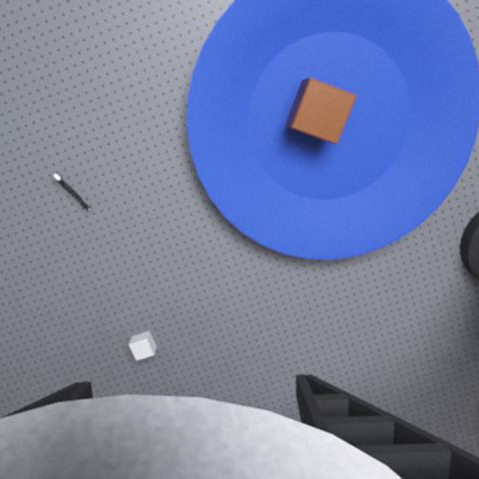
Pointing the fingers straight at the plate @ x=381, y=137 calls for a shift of 6.1 in right and 2.1 in up.
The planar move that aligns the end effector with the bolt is 5.6 in left and 0.1 in up.
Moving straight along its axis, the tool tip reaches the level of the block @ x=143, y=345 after 12.6 in.
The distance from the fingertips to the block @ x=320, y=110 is 12.1 in.
